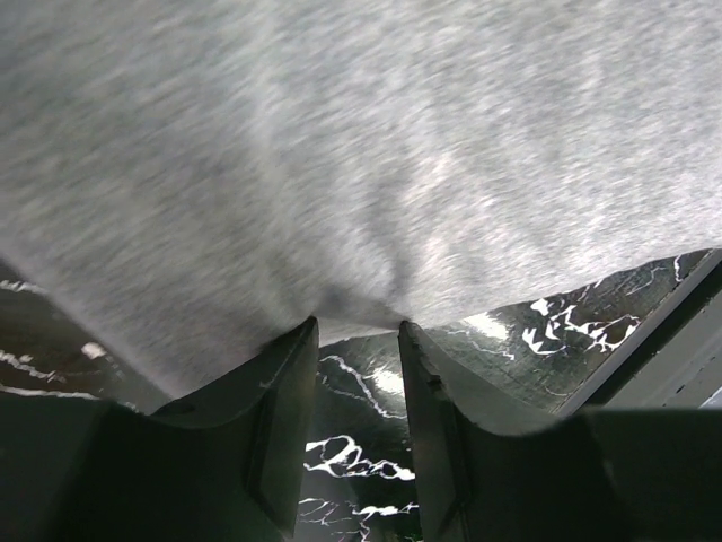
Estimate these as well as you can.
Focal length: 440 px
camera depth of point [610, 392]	30 centimetres
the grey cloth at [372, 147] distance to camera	11 centimetres
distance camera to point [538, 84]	11 centimetres
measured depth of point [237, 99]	9 centimetres
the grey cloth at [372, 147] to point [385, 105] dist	1 centimetre
